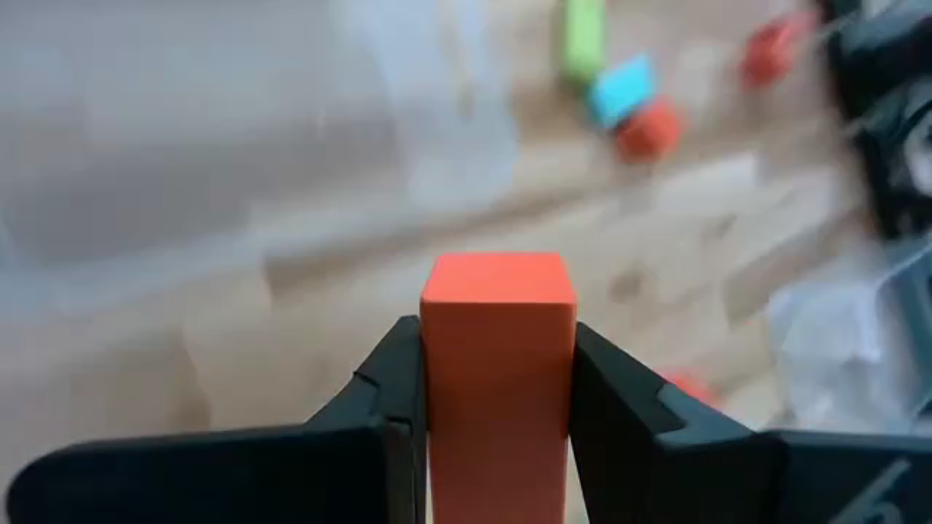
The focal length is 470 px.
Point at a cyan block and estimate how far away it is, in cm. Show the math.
Position in the image: (622, 89)
Opposite edges: (610, 72), (634, 108)
Size in the image = √((634 - 610)² + (108 - 72)²) = 43 px
True size ≈ 3.1 cm
Depth = focal length · true size / size in the image = 470 · 3.1 / 43 = 33.9 cm
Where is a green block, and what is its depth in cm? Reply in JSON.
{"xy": [584, 29], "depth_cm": 32.0}
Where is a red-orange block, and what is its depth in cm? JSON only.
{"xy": [500, 297], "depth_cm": 8.6}
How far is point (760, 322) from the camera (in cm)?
40.4
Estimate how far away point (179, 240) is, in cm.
20.9
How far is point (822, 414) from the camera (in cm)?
43.0
